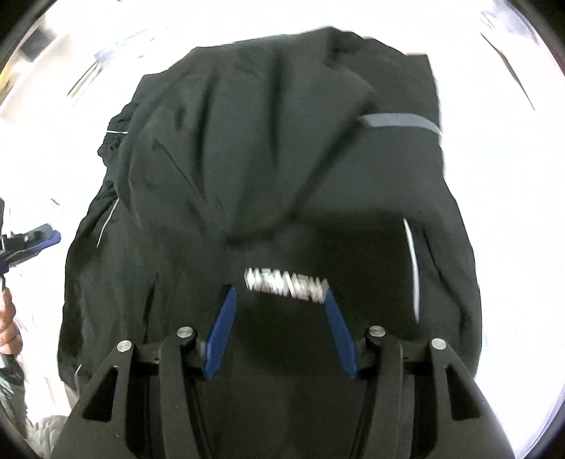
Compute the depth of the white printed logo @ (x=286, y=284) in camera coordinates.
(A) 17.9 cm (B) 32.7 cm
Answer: (A)
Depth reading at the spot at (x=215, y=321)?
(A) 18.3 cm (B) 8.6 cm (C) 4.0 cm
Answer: (B)
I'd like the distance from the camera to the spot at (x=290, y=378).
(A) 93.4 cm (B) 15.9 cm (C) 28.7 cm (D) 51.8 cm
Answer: (B)
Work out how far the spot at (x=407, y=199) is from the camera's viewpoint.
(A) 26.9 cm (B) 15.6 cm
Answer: (B)
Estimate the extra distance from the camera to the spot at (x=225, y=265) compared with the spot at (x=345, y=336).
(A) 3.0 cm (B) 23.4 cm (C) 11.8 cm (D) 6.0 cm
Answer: (C)
